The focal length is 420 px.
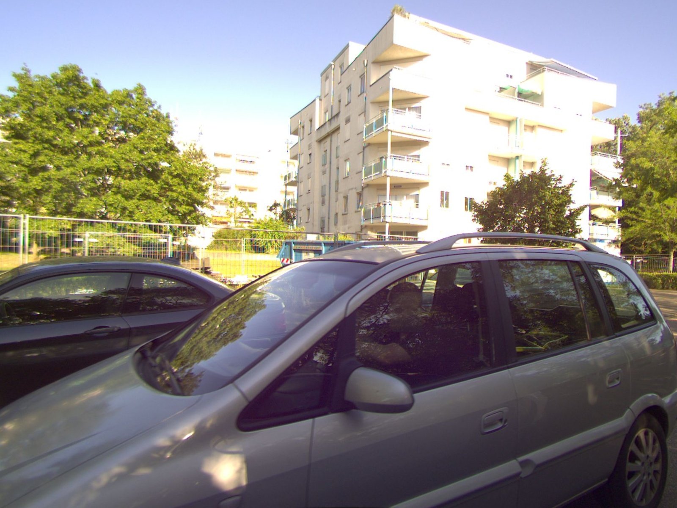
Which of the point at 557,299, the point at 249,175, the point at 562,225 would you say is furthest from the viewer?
the point at 249,175

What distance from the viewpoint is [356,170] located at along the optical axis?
1197 inches

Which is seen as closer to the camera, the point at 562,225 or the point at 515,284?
the point at 515,284

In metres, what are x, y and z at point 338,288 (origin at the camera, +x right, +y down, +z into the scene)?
(0.00, 0.20, 2.44)

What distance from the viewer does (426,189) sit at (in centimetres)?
2756

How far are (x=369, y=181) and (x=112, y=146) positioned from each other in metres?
15.6

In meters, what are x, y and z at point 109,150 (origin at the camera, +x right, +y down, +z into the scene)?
(-11.46, -4.99, 21.25)

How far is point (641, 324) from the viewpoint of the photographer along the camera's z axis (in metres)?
2.65

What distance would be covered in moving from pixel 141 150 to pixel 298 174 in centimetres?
1854

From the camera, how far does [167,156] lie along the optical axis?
25549mm

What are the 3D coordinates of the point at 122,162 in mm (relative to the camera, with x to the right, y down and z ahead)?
(-11005, -4488, 21643)

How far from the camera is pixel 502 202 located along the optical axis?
1747cm

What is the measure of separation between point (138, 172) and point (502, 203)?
22.4 meters

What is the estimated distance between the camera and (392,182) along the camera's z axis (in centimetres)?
2841

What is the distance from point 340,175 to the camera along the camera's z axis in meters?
33.1

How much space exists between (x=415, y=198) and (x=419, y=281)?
26638 mm

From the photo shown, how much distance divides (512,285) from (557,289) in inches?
9.4

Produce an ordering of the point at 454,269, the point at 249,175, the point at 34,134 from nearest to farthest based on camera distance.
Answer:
the point at 454,269 < the point at 34,134 < the point at 249,175

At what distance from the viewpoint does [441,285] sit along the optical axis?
199 centimetres

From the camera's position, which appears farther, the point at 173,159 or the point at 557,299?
the point at 173,159

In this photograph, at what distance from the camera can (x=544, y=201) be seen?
54.2 ft

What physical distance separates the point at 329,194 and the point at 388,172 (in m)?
11.2

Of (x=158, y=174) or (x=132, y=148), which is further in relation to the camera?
(x=158, y=174)
